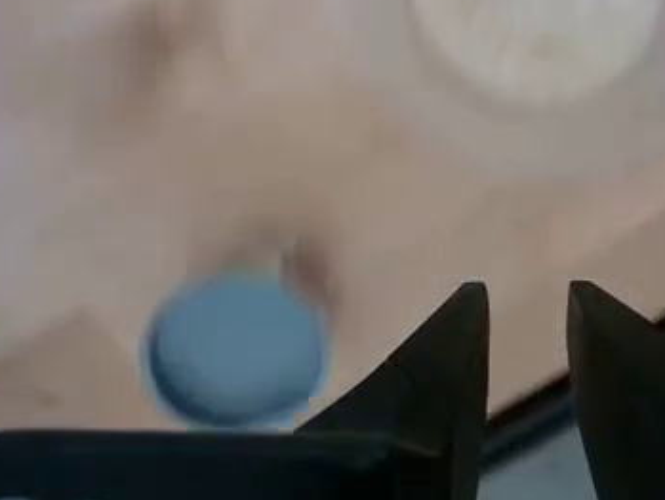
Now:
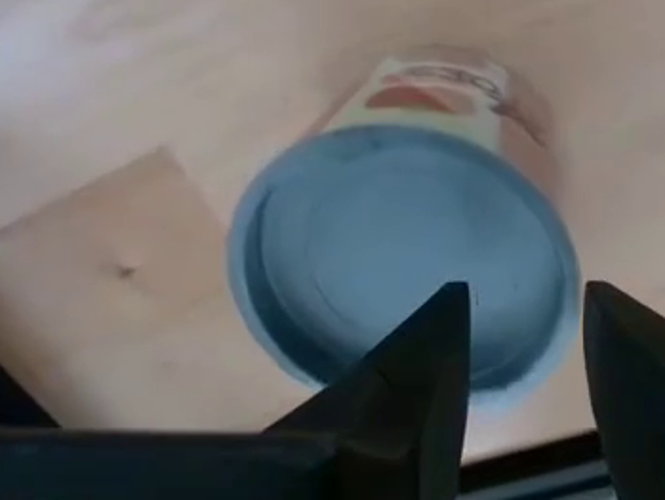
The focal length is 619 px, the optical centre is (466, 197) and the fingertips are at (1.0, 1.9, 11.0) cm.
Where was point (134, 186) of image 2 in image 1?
[59, 335]
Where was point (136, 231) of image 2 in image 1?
[61, 369]
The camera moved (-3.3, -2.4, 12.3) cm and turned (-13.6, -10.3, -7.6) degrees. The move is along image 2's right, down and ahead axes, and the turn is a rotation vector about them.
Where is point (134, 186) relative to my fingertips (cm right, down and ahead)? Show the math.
Same point in image 1: (59, 335)
Lens distortion: small
Corrected for the turn = (59, 335) rotated by (13.6, 10.3, 7.6) degrees = (204, 138)
Parallax in x = 204 - 134 = 70 px
Pixels from centre = 204 - 466 = -262 px
Depth = (focal length * move right - pixels from centre * move ahead) / parallax = (619 * (-3.3) - (-262) * 12.3) / 70 = (-2042.7 - (-3222.6)) / 70 = 1179.9 / 70 = 16.9 cm
Right of the camera = (x - centre x) * depth / focal length = (134 - 466) * 16.9 / 619 = -9.1 cm
Down from the camera = (y - centre y) * depth / focal length = (186 - 197) * 16.9 / 619 = -0.3 cm
From the fingertips = (right, down, depth) - fingertips = (-9.1, -0.3, 16.9) - (1.0, 1.9, 11.0) = (-10.1, -2.2, 5.9) cm
Would the fingertips close on that exact spot? no
